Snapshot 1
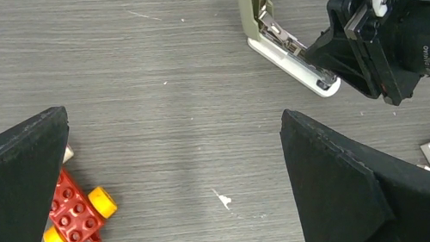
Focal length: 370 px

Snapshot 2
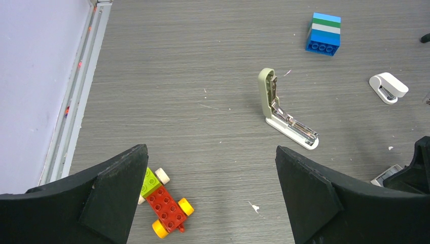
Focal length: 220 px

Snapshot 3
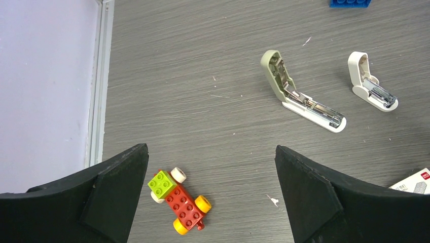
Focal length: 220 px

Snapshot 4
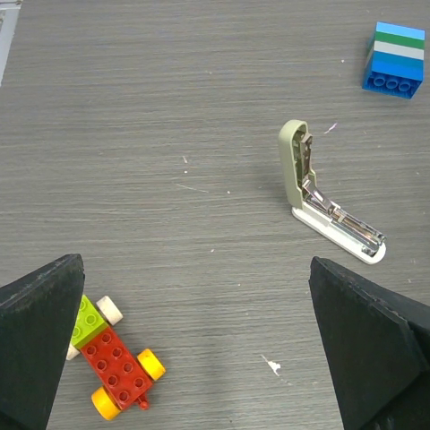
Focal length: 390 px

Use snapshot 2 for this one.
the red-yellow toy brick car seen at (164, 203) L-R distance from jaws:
7.2 centimetres left
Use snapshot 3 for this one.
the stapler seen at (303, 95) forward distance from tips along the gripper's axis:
16.9 centimetres
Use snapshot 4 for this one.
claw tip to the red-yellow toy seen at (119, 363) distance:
22.2 centimetres
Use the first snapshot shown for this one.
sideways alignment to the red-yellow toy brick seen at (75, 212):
8.5 centimetres left
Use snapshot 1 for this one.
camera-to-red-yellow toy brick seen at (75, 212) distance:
31.1 centimetres
